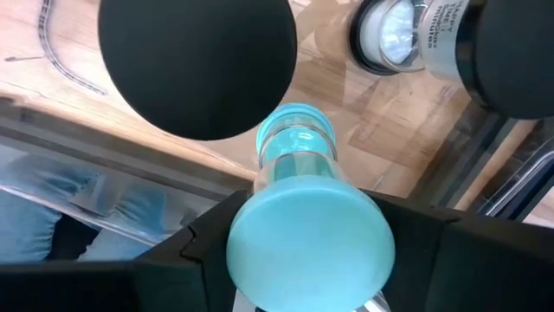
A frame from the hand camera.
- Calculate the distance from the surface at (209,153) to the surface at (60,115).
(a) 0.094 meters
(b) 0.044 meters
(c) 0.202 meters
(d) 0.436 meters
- (a) 0.094 meters
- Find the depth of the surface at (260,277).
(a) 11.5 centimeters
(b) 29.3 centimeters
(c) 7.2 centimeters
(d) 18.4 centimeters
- (c) 7.2 centimeters
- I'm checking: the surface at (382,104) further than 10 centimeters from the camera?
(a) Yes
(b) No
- (a) Yes
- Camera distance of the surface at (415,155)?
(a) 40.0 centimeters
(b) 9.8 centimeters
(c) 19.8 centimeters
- (c) 19.8 centimeters
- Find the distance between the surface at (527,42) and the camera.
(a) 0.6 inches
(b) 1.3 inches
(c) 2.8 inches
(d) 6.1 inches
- (c) 2.8 inches
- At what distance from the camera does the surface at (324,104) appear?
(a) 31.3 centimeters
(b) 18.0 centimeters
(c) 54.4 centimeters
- (b) 18.0 centimeters
